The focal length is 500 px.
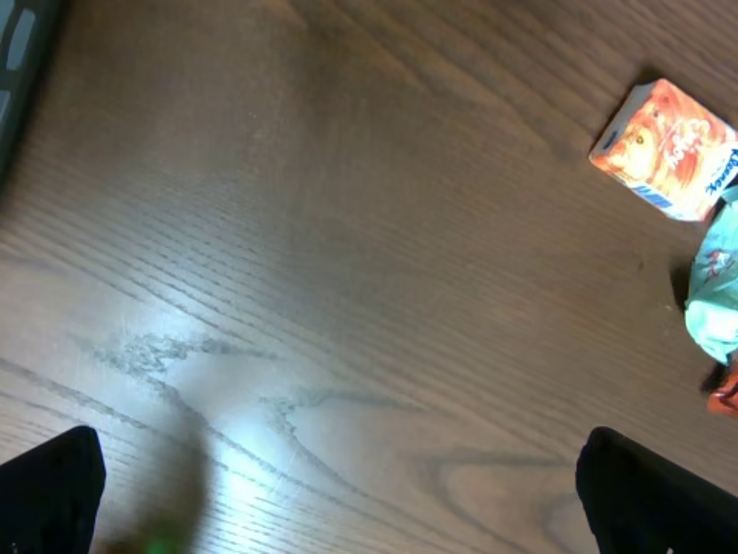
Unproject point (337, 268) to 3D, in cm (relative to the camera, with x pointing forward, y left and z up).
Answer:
(30.9, 2.0, 0.5)

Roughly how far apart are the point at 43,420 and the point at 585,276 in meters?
0.360

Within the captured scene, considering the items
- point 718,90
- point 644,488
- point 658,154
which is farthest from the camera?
point 718,90

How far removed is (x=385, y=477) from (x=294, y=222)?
7.36 inches

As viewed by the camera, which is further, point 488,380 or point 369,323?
point 488,380

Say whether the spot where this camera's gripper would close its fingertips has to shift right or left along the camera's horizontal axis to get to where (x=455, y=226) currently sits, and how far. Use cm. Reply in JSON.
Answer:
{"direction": "right", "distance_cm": 6.0}

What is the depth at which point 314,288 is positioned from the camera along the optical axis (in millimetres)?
309

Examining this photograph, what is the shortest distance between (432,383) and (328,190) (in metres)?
0.145

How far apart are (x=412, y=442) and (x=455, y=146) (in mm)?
196

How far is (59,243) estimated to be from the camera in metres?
0.279

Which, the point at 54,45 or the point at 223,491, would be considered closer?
the point at 54,45

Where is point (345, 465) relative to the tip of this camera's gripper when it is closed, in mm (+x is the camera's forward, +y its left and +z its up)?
(245, 10, -95)

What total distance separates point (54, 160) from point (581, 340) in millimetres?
347

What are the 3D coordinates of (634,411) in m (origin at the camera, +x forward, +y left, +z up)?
(0.365, -0.188, -0.096)

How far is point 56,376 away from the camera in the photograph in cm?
29.5

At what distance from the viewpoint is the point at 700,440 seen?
1.246 ft

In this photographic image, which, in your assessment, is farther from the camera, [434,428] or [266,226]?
[434,428]

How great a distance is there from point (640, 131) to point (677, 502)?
0.890ft

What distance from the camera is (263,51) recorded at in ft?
0.901

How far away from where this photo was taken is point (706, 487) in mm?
72

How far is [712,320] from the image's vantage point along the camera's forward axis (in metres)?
0.322

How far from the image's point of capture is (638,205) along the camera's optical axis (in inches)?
13.02

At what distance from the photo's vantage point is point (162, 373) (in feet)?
1.003

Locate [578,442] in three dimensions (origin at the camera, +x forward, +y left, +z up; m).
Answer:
(0.364, -0.149, -0.118)

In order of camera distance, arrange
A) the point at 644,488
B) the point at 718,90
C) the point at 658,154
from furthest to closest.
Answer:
the point at 718,90
the point at 658,154
the point at 644,488

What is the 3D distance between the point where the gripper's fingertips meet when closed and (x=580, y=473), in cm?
4.8

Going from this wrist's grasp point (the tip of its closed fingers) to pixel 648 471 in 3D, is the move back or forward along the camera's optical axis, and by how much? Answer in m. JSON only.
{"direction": "back", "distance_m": 0.017}
